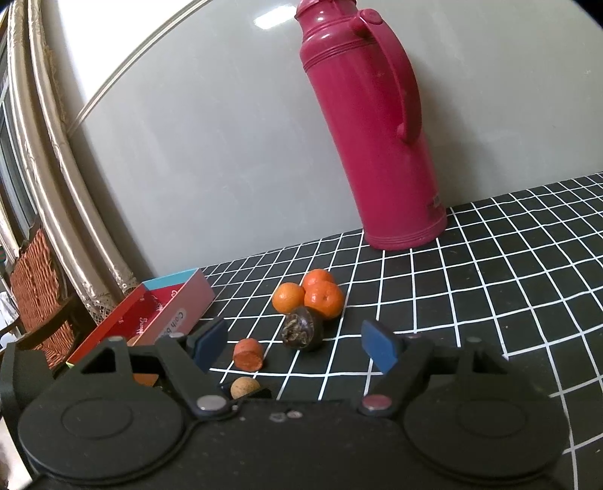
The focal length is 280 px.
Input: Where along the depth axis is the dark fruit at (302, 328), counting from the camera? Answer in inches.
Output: 10.4 in
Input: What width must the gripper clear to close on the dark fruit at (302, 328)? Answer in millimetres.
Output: 42 mm
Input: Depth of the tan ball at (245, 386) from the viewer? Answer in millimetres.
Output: 215 mm
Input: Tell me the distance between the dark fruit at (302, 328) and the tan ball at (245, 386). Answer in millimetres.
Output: 80 mm
